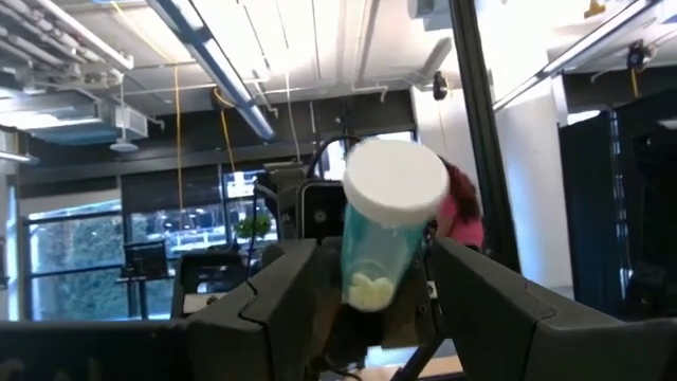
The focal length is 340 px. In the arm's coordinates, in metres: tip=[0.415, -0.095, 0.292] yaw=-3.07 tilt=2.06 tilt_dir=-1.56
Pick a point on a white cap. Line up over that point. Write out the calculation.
White cap: pixel (396, 176)
Where the gripper would land: (376, 280)
Offset right in the picture ≈ 0.005 m
Offset up in the picture ≈ -0.033 m (measured in the arm's xy plane; from this camera angle, the point appears above the landing spot)
Picture right, in the arm's axes = (cos(yaw), sin(yaw)) = (cos(-3.07), sin(-3.07)) = (-0.997, -0.072)
Picture up, in the arm's axes = (-sin(yaw), cos(yaw)) = (0.072, -0.997)
Move = offset right × picture right + offset up × picture up = 0.005 × (-0.997, -0.072) + (-0.033) × (0.072, -0.997) = (-0.007, 0.033) m
Target = tip + move = (0.415, -0.095) + (-0.007, 0.033) = (0.408, -0.062) m
Distance to move = √((-0.007)² + 0.033²) = 0.034 m
Lined up before the move (within 0.02 m)? 0.034 ≥ 0.02, so no
